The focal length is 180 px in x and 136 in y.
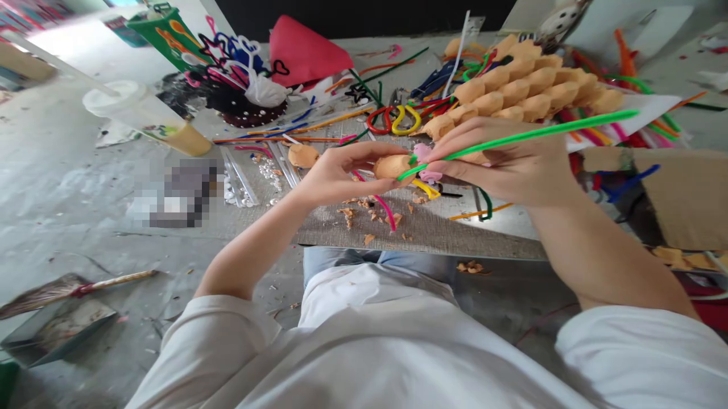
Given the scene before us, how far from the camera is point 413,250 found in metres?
0.264

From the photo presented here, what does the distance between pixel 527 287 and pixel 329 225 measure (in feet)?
4.621

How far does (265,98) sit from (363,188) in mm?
401

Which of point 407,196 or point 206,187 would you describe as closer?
point 407,196

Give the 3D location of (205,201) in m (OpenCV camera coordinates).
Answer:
(-0.296, -0.011, 0.354)

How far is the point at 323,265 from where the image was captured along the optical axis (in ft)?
1.726

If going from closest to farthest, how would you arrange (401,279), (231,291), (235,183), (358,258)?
(231,291) → (235,183) → (401,279) → (358,258)

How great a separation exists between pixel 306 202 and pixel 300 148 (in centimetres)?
15.0

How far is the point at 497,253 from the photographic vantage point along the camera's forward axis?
0.839 feet

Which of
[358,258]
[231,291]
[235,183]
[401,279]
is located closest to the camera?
[231,291]

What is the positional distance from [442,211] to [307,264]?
47.1cm

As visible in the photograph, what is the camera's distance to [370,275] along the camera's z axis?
41.5cm

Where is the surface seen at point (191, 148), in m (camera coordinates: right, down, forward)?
(-0.320, -0.148, 0.349)

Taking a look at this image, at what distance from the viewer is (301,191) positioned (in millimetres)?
203

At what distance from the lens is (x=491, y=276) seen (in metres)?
1.041

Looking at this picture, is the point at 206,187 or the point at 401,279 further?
the point at 401,279

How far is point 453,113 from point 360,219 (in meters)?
0.302

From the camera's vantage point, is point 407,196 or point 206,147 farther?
point 206,147

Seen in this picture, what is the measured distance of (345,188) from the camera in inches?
7.46

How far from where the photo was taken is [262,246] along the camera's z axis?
241 mm

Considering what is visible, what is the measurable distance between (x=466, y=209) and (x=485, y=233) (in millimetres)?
54

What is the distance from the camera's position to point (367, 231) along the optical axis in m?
0.280

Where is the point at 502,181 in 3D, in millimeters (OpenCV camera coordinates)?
(119, -26, 145)
